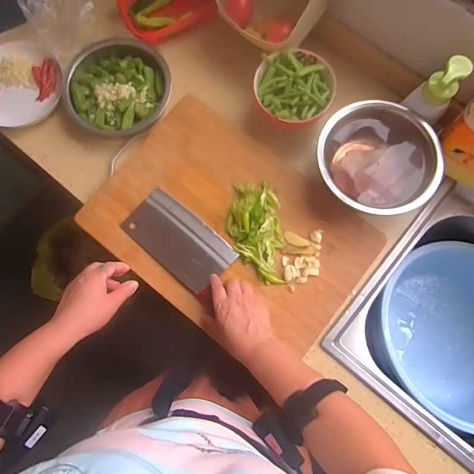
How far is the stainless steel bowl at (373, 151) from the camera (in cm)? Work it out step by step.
Edges: (315, 157), (444, 157)
True span ≈ 20.6 cm
Span in the image = 444 - 315 = 129 px
Focal length ≈ 390 px
Depth = focal length × true span / span in the image = 390 × 20.6 / 129 = 62.3 cm
